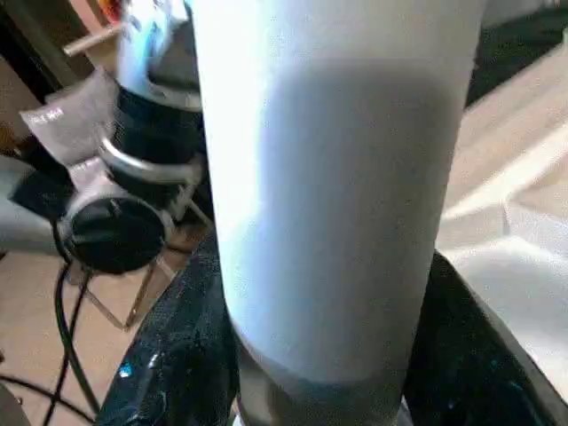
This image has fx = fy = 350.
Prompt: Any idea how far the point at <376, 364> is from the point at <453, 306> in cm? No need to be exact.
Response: 2 centimeters

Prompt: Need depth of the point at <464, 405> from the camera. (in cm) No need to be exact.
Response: 6 centimeters

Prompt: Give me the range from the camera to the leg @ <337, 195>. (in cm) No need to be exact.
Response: 5 centimeters

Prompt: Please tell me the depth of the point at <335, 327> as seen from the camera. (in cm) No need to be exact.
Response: 6 centimeters

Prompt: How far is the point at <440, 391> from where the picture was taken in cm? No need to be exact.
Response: 7 centimeters

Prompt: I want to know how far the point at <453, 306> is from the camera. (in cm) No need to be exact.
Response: 7 centimeters

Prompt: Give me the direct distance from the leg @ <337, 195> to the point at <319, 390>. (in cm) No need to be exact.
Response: 4 centimeters

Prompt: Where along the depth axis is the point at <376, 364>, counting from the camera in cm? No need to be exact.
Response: 7 centimeters

